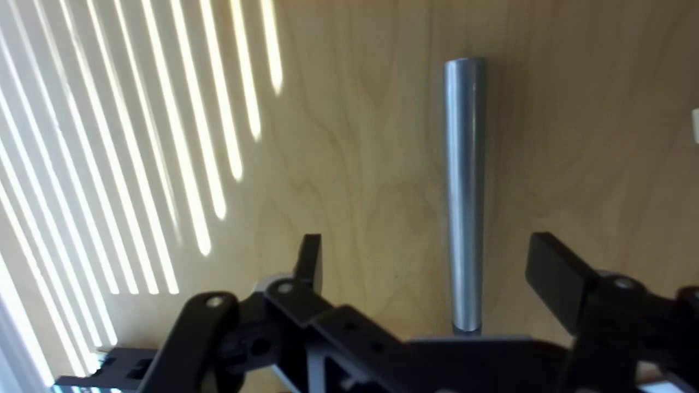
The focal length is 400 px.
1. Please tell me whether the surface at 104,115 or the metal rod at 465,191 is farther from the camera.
The surface at 104,115.
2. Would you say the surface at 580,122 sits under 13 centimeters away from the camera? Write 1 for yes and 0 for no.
0
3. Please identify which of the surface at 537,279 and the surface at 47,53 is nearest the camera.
The surface at 537,279.
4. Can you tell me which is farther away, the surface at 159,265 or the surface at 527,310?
The surface at 159,265.
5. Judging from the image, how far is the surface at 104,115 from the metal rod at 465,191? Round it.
24 centimeters.
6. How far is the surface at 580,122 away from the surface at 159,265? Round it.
30 centimeters.
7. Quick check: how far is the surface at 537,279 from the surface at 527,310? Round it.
12 centimeters.
